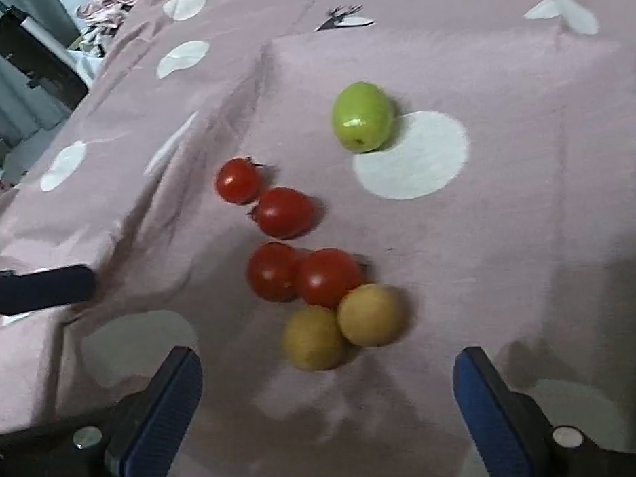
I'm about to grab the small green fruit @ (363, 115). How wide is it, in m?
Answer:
0.038 m.
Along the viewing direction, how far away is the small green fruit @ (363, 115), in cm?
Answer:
23.0 cm.
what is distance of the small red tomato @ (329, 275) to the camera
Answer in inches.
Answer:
7.1 in.
